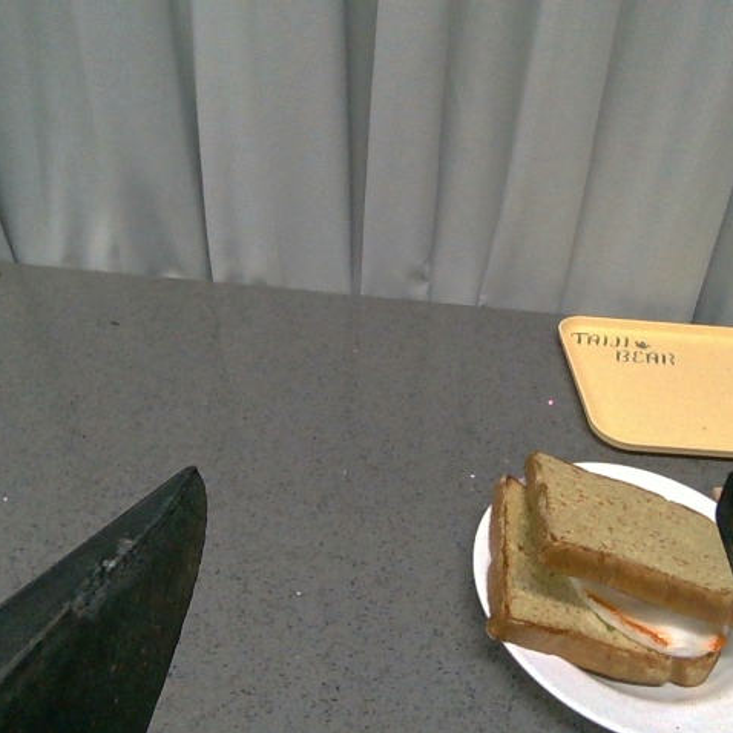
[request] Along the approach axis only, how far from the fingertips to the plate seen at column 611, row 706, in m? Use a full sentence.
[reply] Looking down the gripper's axis, the fingertips are behind the plate seen at column 611, row 706 by 0.106 m.
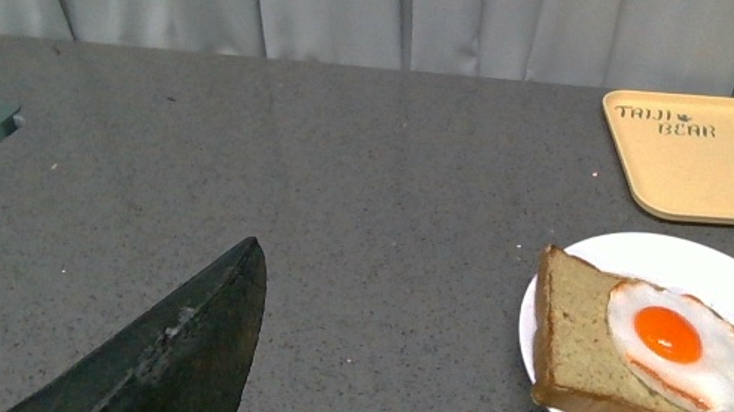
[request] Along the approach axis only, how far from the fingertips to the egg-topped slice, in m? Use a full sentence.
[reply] Looking down the gripper's axis, the fingertips are behind the egg-topped slice by 0.177 m.
